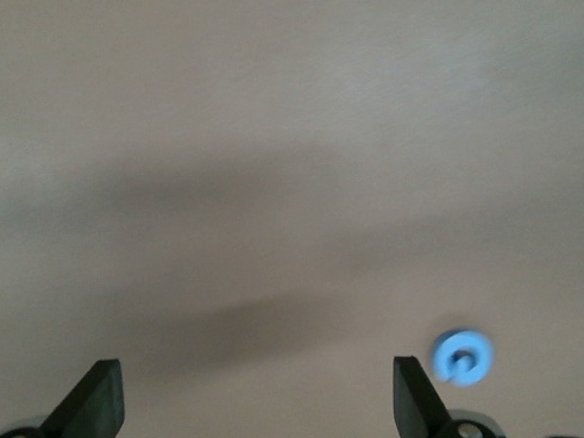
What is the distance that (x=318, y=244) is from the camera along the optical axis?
258 mm

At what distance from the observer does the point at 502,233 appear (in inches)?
10.23

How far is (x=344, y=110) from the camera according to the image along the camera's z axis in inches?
9.61

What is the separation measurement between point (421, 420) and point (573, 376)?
0.702ft

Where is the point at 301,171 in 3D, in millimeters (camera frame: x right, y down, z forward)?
(5, -26, 250)

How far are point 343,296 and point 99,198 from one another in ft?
0.478

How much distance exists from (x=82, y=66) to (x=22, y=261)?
11.3cm

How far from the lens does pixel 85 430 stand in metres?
0.124

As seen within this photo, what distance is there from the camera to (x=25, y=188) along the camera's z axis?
9.74 inches

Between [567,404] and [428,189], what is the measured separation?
0.159 metres

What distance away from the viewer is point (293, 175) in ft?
0.820

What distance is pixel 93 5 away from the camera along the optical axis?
0.756 feet

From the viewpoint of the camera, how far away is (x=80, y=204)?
25.0 cm

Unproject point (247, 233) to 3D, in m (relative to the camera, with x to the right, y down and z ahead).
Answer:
(-0.024, 0.008, 0.256)

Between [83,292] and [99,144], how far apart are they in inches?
3.29

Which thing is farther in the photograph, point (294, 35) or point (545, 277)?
point (545, 277)

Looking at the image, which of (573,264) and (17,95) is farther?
(573,264)

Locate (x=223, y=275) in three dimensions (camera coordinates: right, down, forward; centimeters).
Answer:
(-3.9, 3.1, 26.0)

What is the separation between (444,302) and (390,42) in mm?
148

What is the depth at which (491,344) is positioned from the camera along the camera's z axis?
0.272 metres
